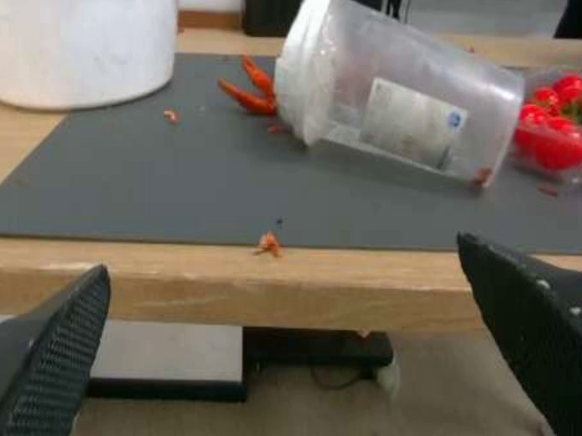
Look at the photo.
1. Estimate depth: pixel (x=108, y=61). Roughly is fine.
The camera is 0.37 metres from pixel (x=108, y=61).
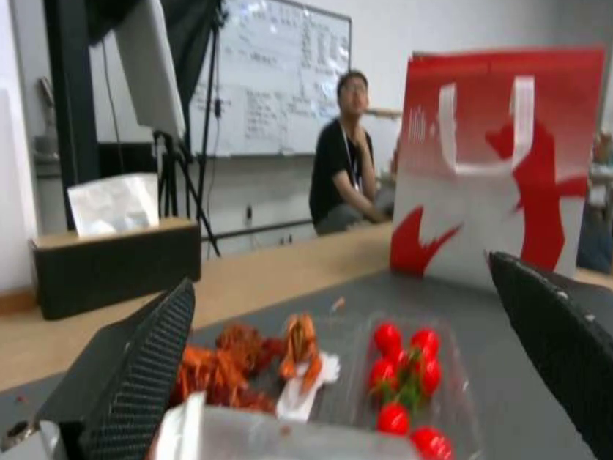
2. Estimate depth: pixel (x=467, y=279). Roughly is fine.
The camera is 0.59 metres from pixel (x=467, y=279).
